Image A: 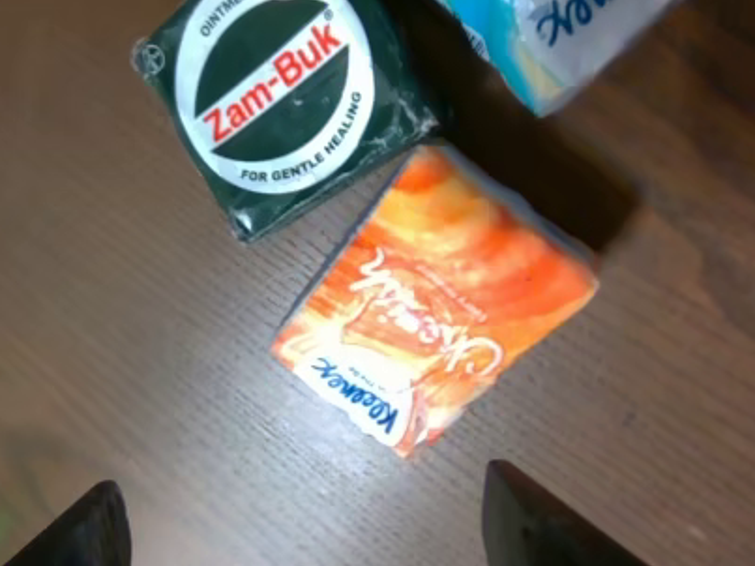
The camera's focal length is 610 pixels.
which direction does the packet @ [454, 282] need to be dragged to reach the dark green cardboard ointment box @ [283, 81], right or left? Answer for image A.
Left
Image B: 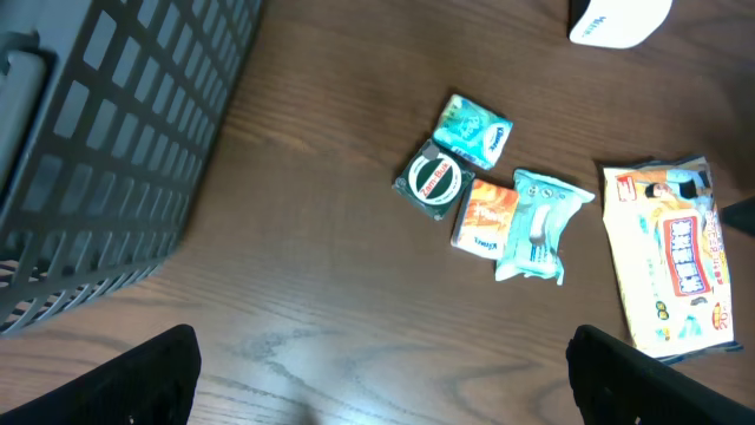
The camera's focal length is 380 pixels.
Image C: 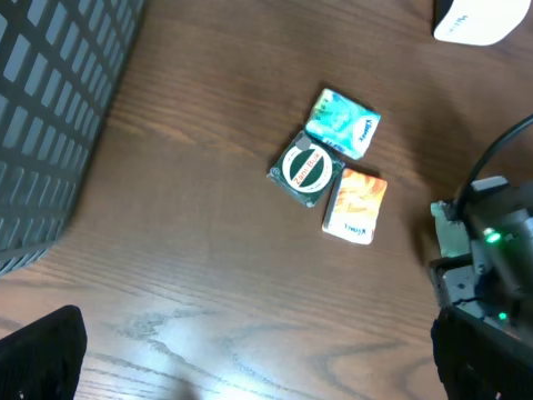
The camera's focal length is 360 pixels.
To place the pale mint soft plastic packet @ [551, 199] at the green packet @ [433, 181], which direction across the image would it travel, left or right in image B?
Left
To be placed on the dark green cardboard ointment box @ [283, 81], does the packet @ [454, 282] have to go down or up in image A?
Up
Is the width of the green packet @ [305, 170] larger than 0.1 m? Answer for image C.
No
